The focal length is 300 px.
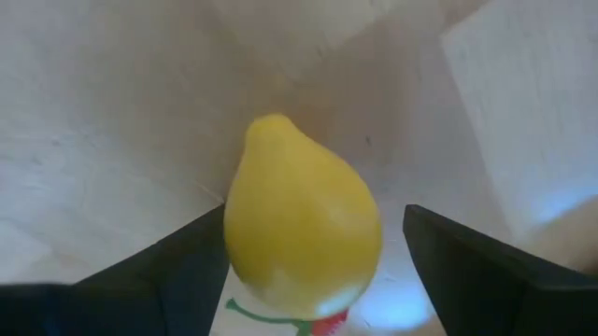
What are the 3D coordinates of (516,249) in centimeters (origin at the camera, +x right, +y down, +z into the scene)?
(5.0, 1.9, 6.8)

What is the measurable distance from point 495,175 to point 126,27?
0.405ft

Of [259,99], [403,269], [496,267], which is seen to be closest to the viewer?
[496,267]

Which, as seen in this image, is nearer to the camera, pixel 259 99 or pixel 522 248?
pixel 259 99

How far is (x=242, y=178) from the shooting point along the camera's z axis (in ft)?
0.26

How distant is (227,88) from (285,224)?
4.0cm

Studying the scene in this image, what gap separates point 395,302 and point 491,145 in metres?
0.08

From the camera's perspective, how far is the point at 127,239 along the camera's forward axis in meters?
0.10

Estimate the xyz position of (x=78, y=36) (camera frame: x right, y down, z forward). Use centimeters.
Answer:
(-5.2, -3.1, 7.1)

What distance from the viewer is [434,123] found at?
95mm

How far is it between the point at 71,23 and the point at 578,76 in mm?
141

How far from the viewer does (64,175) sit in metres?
0.09

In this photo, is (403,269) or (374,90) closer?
(374,90)

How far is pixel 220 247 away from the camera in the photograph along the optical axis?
8.1 cm

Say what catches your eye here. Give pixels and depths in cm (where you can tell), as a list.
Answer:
- small red strawberry (326, 324)
- yellow lemon (299, 224): 7.3 cm

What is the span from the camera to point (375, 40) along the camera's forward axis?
80 millimetres

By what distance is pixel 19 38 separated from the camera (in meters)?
0.07

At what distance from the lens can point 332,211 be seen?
0.07 m
